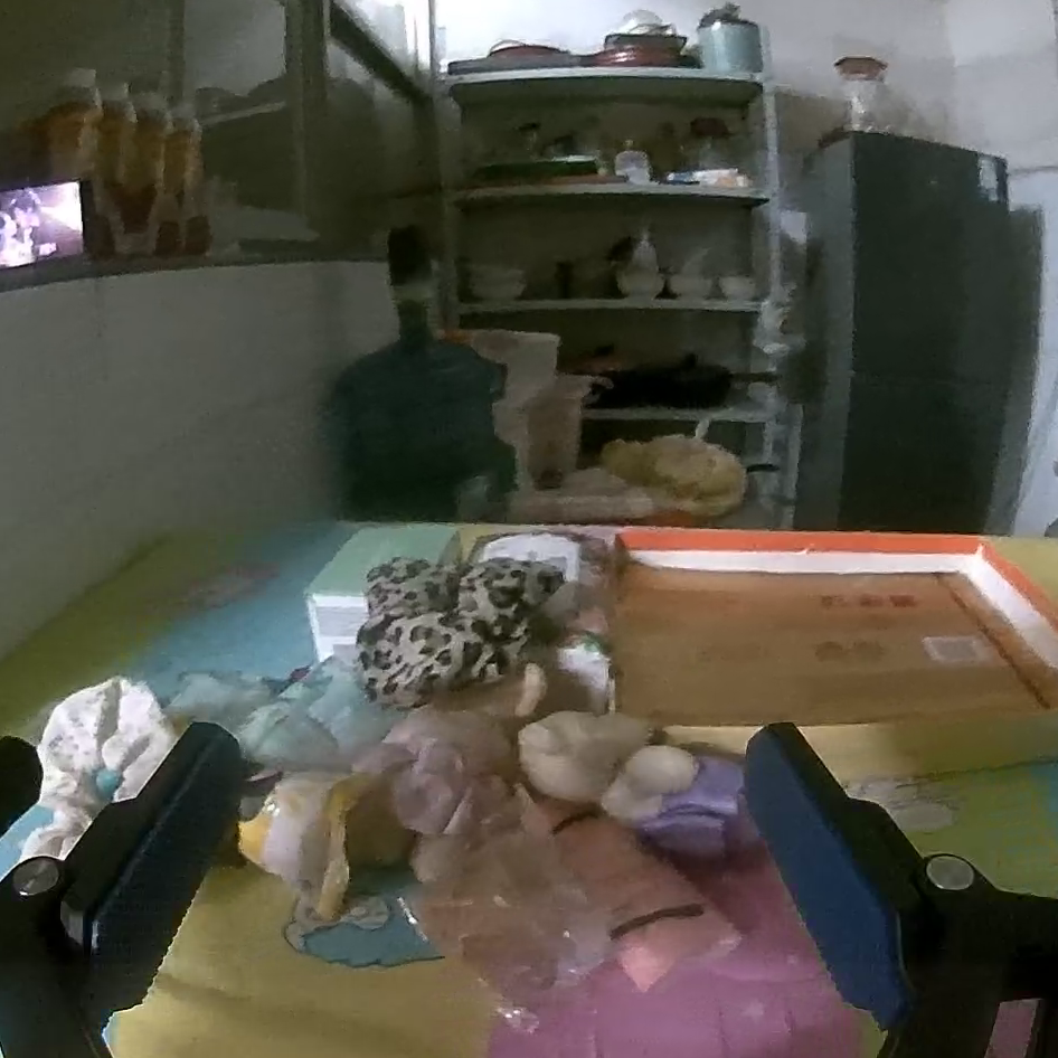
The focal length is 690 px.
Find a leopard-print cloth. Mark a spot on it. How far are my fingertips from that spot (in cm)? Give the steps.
Where the fingertips would meet: at (505, 728), depth ≈ 12.9 cm
Leopard-print cloth: at (441, 630), depth ≈ 26.8 cm
Forward = object depth − fingertip depth = 26.8 − 12.9 = 13.9 cm
Right of the fingertips ≈ -2.4 cm
Down from the fingertips ≈ -0.1 cm
Distance = √(forward² + right² + down²) = √(13.9² + (-2.4)² + (-0.1)²) = 14.1 cm
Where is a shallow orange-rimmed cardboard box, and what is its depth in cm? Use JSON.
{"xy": [913, 654], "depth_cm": 36.0}
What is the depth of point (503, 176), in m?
1.887
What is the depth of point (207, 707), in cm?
31.6
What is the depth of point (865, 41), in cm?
177.4
